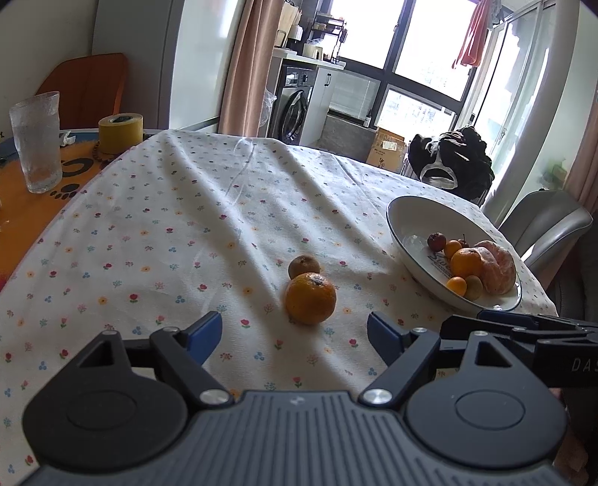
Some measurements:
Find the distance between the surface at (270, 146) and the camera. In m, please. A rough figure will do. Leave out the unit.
0.48
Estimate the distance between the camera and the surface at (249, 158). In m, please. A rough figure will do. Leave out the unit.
0.42
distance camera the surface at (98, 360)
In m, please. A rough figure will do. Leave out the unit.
0.07
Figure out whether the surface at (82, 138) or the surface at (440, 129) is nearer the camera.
surface at (82, 138)
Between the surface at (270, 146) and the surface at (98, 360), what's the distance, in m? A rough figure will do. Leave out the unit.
0.47
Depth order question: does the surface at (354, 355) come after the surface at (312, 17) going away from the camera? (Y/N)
N.
